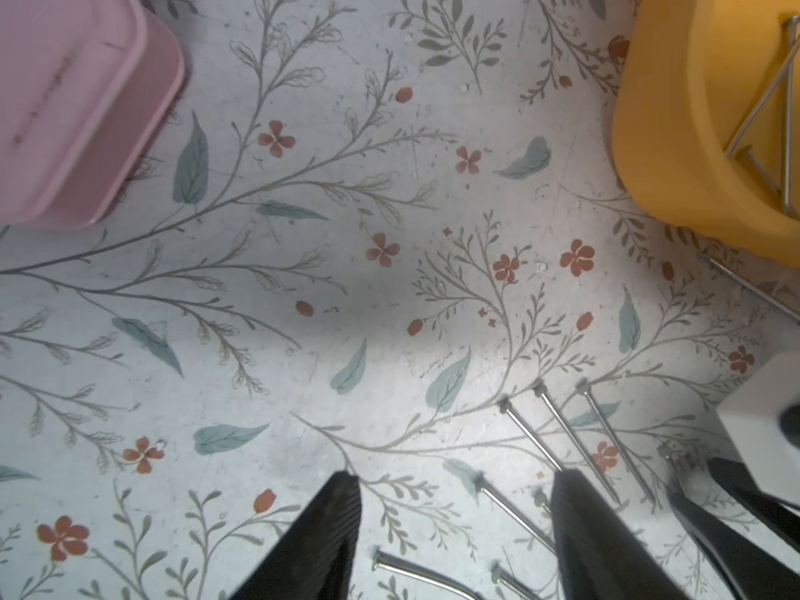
[request] For alignment with the nails at (565, 425), what lateral step should the arm take?
[reply] Right by 5.5 cm.
[request] By how much should the gripper move forward to bring its tips level with the nails at (565, 425)?
[reply] 6.2 cm.
